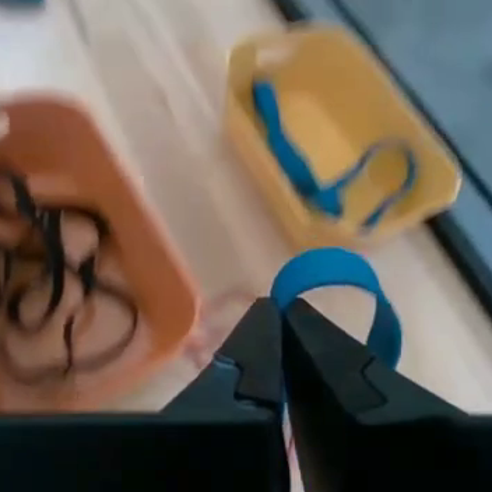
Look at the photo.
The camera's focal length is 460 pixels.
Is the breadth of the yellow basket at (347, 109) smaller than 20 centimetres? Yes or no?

Yes

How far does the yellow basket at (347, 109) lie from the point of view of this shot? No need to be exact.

45 centimetres

